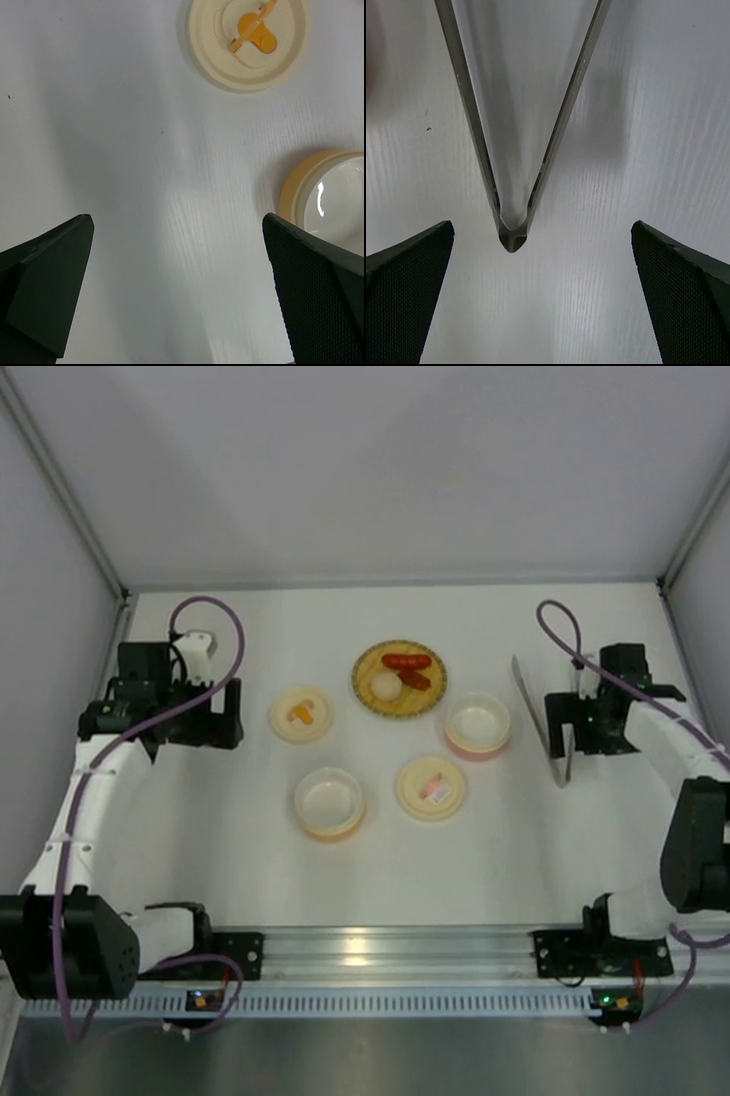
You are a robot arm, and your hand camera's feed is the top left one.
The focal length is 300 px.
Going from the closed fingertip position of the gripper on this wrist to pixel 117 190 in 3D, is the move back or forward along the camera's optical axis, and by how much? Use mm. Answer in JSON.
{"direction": "forward", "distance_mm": 154}

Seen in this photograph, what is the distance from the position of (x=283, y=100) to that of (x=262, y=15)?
0.289 feet

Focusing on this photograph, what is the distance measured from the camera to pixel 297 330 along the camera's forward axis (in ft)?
0.351

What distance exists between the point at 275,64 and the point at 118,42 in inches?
5.99

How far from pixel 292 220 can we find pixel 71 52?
26.4cm

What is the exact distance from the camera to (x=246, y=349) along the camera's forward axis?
0.348 meters

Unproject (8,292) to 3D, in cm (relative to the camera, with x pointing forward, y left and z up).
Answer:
(7.7, 4.6, -2.9)

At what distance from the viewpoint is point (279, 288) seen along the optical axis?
0.126 meters

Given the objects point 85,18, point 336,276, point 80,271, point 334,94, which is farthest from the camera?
point 334,94

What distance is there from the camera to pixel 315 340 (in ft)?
0.304

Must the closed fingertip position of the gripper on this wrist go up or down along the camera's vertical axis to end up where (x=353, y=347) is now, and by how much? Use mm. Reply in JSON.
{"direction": "down", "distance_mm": 22}

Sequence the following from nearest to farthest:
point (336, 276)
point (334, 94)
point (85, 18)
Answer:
point (336, 276) < point (85, 18) < point (334, 94)

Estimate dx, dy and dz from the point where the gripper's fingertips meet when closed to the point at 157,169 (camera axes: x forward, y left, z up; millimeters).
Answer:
(154, 22, 32)

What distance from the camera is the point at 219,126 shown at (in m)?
0.302

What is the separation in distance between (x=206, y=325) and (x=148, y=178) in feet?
0.593

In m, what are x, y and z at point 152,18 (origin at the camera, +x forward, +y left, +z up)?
(0.280, 0.029, 0.156)

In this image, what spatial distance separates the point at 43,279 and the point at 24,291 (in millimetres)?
12

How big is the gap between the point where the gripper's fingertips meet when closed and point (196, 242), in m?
0.178

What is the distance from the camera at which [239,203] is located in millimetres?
317

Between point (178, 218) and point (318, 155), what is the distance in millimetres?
155

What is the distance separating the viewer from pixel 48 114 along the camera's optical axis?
28.5cm

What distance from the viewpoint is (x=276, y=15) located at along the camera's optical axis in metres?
0.278

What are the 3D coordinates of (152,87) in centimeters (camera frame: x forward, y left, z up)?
(29.0, 2.9, 9.3)

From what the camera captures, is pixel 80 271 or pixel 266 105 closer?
pixel 80 271

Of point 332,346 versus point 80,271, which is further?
point 80,271

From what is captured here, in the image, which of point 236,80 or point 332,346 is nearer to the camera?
point 332,346

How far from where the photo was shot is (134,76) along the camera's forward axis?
0.287m
